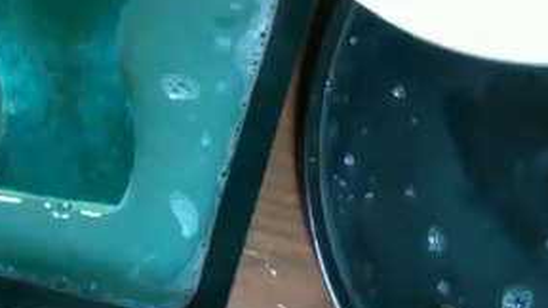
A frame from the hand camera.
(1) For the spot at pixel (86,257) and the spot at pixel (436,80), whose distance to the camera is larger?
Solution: spot at pixel (436,80)
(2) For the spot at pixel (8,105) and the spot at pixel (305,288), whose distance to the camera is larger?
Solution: spot at pixel (305,288)
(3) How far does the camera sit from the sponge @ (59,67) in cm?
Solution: 28.1
